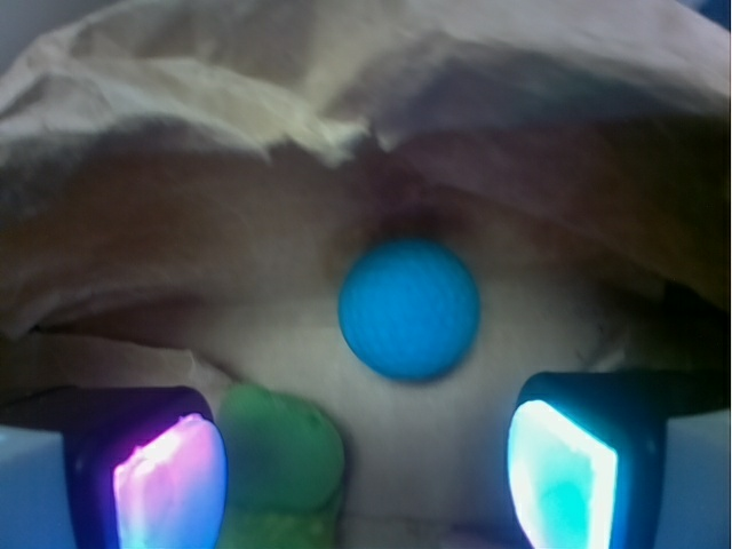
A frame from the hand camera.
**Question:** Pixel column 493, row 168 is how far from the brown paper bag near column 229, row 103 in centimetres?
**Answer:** ~5.7cm

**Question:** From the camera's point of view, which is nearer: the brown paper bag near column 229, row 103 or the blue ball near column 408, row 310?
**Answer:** the brown paper bag

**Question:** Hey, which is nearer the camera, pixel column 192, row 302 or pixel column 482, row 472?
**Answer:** pixel column 482, row 472

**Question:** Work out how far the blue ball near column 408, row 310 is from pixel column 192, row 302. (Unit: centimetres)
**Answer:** ~8.4cm

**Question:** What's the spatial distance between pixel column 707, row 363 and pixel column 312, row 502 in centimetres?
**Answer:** ~12.9cm

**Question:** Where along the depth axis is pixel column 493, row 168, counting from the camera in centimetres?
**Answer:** ~8.2cm

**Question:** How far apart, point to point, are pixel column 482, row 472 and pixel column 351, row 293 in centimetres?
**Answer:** ~7.1cm

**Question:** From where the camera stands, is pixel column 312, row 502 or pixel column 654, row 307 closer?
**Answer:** pixel column 312, row 502

